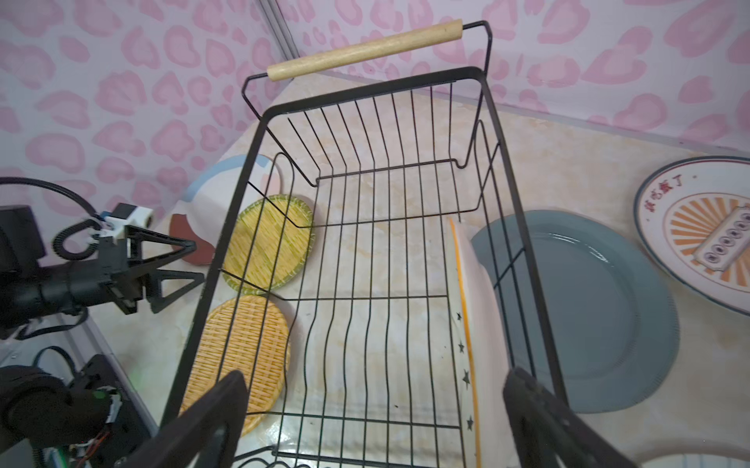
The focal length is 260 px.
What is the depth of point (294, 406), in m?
0.343
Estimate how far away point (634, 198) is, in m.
0.337
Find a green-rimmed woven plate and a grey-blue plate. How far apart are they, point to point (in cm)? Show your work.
Green-rimmed woven plate: at (293, 249), depth ≈ 44.4 cm
Grey-blue plate: at (610, 306), depth ≈ 30.2 cm
Gap across the image ≈ 41.3 cm
Depth gap = 44.4 - 30.2 = 14.2 cm
Distance = sqrt(gap across the image^2 + depth gap^2) = sqrt(41.3^2 + 14.2^2) = 43.7 cm
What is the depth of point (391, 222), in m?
0.434
